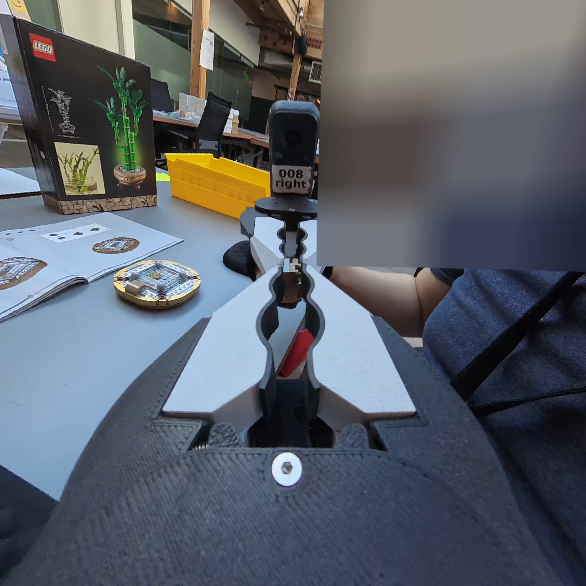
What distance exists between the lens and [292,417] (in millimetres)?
234

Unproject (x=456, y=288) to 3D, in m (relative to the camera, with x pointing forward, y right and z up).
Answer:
(0.265, 0.171, 0.004)

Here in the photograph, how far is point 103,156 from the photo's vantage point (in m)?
0.48

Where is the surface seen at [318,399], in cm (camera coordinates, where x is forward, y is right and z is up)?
(7.1, 0.7, -3.0)

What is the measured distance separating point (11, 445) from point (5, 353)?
0.320 ft

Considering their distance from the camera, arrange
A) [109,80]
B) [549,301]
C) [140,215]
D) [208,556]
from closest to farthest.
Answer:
[208,556] → [549,301] → [109,80] → [140,215]

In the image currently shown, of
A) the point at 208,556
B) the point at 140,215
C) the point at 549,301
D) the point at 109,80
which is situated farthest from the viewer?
the point at 140,215

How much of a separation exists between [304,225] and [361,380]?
165 mm

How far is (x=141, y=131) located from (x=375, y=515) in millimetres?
677

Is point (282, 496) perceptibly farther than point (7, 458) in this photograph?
No

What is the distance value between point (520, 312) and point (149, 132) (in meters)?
0.68

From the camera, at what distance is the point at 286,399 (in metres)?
0.25

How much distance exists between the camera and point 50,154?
418 millimetres

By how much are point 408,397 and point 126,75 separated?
0.66m

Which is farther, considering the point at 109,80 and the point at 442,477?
the point at 109,80

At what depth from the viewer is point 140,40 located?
4362 mm

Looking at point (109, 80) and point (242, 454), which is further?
point (109, 80)

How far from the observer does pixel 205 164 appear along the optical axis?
31.38 inches

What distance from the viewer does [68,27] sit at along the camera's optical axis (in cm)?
338.3

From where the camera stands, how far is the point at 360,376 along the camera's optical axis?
0.239 ft

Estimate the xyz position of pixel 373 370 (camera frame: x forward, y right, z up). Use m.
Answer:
(0.075, 0.024, -0.023)

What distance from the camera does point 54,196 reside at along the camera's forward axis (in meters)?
0.45

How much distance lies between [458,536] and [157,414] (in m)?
0.07
